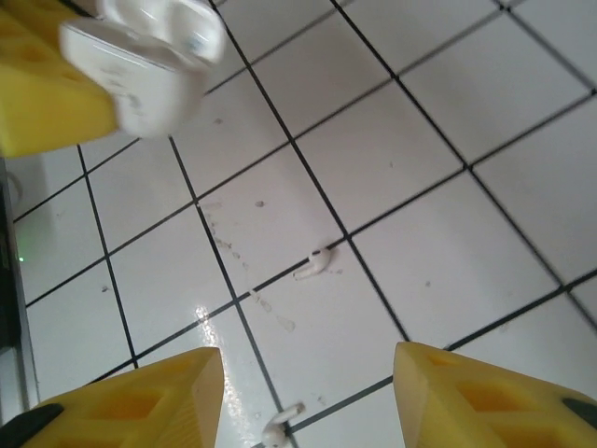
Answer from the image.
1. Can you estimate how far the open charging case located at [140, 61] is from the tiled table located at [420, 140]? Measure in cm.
22.0 cm.
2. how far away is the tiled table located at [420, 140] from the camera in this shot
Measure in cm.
28.2 cm.
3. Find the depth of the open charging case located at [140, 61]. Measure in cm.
11.6 cm.
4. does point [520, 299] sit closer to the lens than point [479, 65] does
Yes.
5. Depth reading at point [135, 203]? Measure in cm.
34.8 cm.
